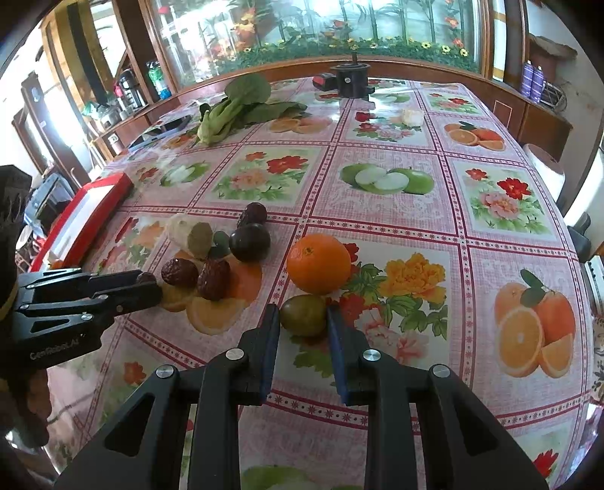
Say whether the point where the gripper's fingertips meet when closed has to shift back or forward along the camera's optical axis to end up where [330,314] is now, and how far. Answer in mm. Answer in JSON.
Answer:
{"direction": "back", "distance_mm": 21}

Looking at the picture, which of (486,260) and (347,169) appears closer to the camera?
(486,260)

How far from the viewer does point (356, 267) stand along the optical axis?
0.475 ft

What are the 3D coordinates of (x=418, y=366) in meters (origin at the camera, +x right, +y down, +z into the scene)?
(0.063, 0.061, 0.101)

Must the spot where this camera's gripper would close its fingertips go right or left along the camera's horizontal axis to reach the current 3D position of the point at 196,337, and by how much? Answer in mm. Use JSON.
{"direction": "left", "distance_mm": 69}

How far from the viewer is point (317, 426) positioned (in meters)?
0.09

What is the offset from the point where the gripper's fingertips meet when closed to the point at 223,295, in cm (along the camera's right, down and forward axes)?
(-5.2, -0.7, 1.7)

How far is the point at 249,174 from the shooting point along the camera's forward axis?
0.23m

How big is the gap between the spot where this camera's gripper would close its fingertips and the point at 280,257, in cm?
4.8

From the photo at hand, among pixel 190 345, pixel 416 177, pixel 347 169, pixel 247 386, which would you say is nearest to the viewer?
pixel 247 386

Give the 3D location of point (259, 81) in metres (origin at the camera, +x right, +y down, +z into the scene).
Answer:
(-0.073, -0.305, 0.329)

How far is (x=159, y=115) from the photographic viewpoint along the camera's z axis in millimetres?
1116

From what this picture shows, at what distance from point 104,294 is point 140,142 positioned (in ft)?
1.57

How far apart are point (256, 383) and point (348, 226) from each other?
0.13m

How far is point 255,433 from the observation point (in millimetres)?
94

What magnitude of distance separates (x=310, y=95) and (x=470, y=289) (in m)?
0.42

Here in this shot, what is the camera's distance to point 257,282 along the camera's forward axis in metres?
0.15

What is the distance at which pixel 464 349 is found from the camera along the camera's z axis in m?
0.10

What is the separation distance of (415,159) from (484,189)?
0.254 feet

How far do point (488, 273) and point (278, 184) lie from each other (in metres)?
0.19

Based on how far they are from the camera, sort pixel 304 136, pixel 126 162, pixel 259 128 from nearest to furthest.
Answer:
pixel 304 136, pixel 259 128, pixel 126 162

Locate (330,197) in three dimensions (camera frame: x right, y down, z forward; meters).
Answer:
(0.025, -0.044, 0.186)

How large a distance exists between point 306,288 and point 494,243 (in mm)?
144

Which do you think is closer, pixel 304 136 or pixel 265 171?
pixel 265 171

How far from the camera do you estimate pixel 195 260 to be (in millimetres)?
172

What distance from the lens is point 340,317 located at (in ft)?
0.34

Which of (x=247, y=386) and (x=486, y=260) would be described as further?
(x=486, y=260)
